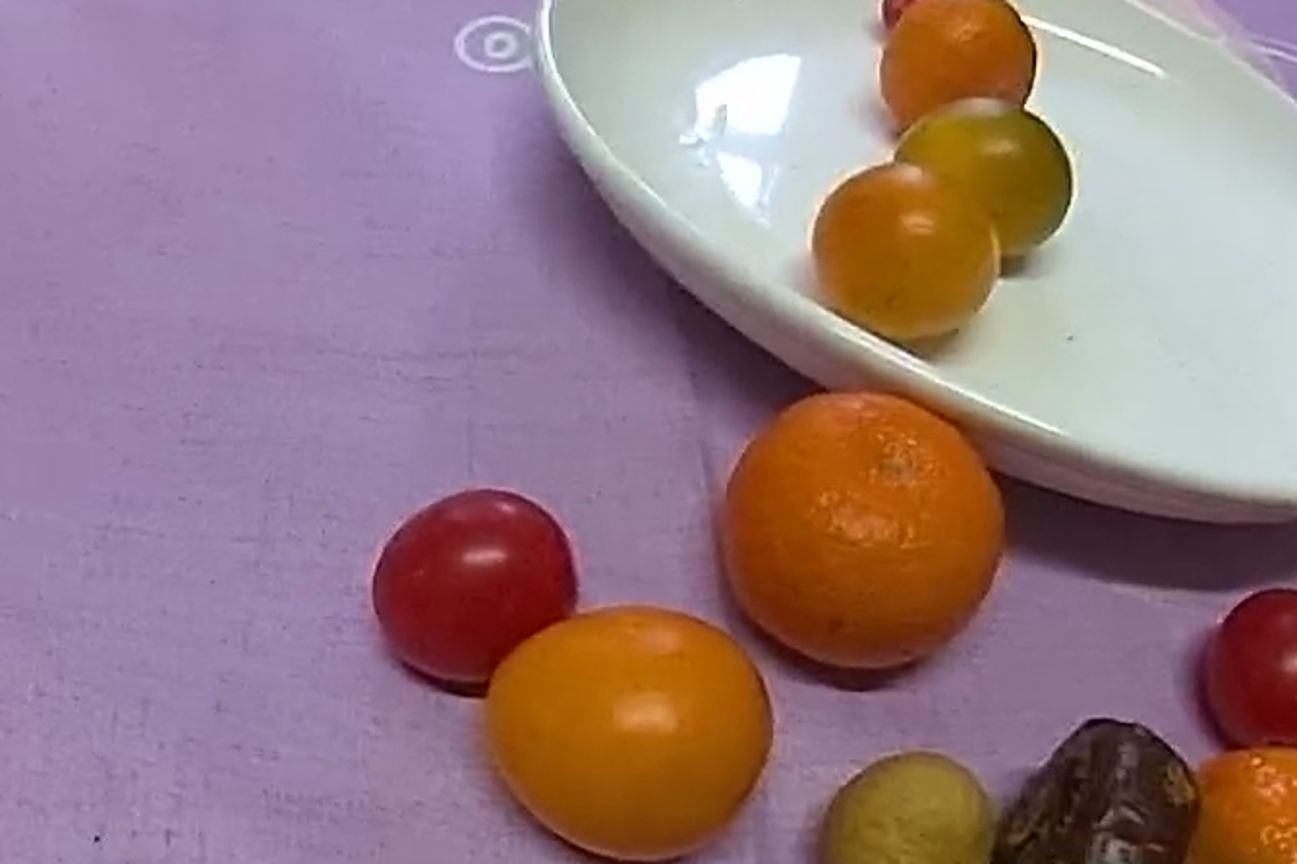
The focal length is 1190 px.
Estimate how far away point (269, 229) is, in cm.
24.3
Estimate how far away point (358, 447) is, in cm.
21.0
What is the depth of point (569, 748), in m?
0.155
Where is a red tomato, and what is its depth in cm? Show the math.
Location: (474, 578)
Opposite edges: (391, 645), (550, 516)
Apparent span = √((550 - 391)² + (645 - 516)²) = 205 px
Actual span ≈ 3.0 cm
Distance from the camera = focal length × actual span / apparent span = 1190 × 3.0 / 205 = 17.4 cm
